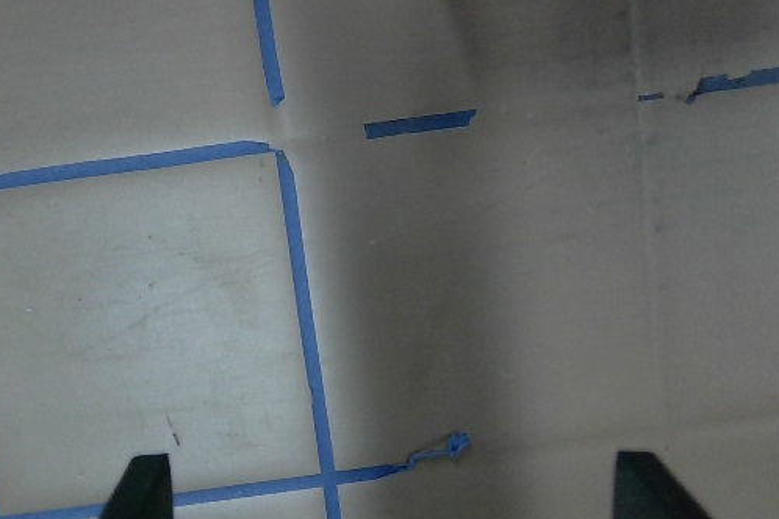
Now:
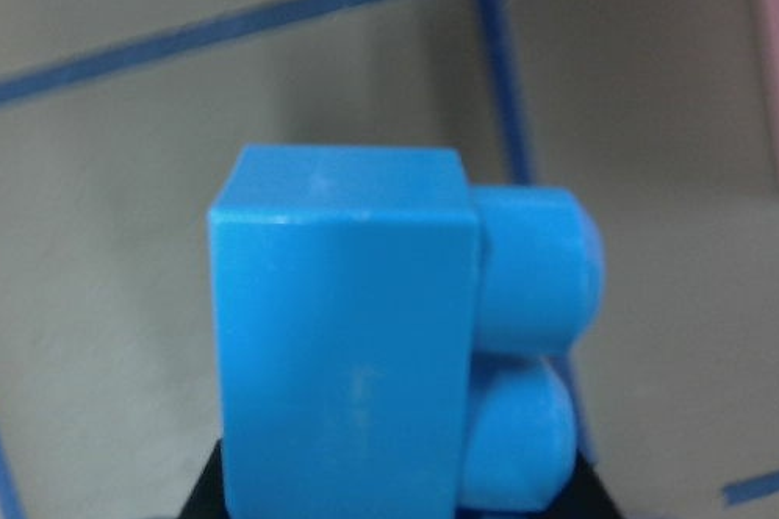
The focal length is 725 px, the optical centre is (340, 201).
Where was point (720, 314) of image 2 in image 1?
[374, 13]
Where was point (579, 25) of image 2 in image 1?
out of view
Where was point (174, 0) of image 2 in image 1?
out of view
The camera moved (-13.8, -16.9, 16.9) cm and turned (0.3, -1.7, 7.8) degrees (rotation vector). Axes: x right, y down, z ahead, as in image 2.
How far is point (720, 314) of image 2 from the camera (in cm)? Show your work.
Match in image 1: (374, 13)
Lens distortion: small
With the camera's turn undone = (374, 13) rotated by (-0.3, 1.7, -7.8) degrees = (370, 12)
Parallax in x = 370 - 720 = -350 px
Pixels from centre = 370 - 340 = 30 px
Depth = (focal length · move right - pixels from centre · move ahead) / parallax = (725 · (-13.8) - 30 · 16.9) / (-350) = (-10005 - 507) / (-350) = -10512 / (-350) = 30.0 cm
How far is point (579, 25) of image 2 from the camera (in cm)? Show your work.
Match in image 1: out of view, so can't triangulate
Depth by eye ≈ 28.5 cm
